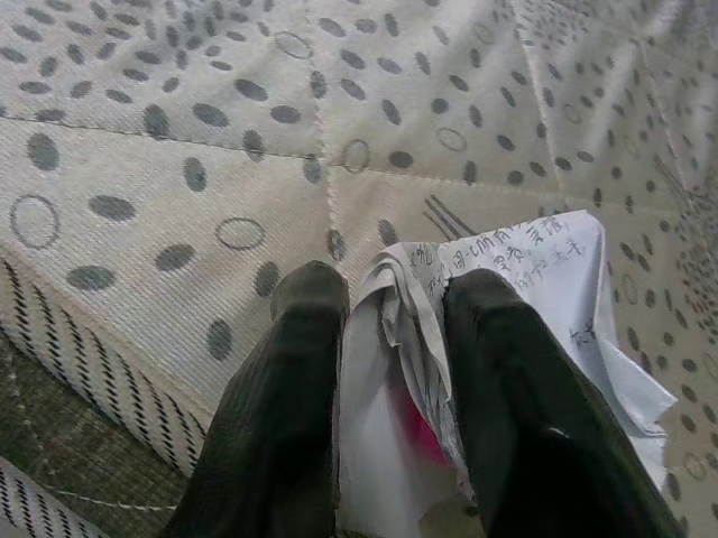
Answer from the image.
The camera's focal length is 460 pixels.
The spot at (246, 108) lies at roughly 0.117 m from the camera.
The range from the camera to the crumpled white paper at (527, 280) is 0.136 m.
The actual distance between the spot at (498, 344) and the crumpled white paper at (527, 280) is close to 0.074 m.
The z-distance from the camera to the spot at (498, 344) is 0.069 m.
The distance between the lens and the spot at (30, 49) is 0.099 m.
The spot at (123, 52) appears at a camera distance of 0.108 m.
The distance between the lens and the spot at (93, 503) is 0.090 m.
